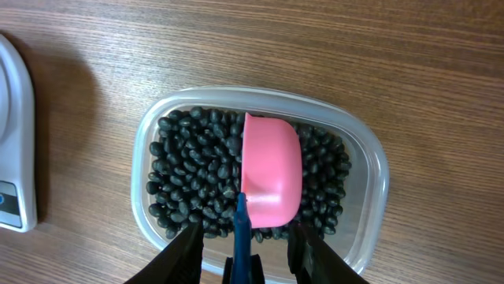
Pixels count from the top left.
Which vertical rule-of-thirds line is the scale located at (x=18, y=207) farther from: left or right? right
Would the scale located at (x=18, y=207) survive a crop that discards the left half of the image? no
